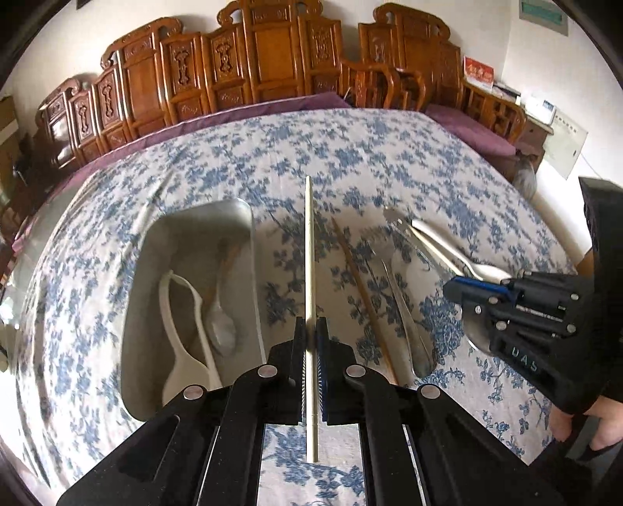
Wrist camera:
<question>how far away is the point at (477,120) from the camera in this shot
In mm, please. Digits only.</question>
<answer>969</answer>
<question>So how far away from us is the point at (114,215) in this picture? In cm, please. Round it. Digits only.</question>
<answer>33</answer>
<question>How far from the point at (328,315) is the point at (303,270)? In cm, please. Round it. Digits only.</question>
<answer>6</answer>
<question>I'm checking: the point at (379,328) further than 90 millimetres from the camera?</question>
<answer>yes</answer>
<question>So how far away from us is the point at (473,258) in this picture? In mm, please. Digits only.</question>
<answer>252</answer>
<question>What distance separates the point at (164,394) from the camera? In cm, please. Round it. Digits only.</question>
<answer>15</answer>
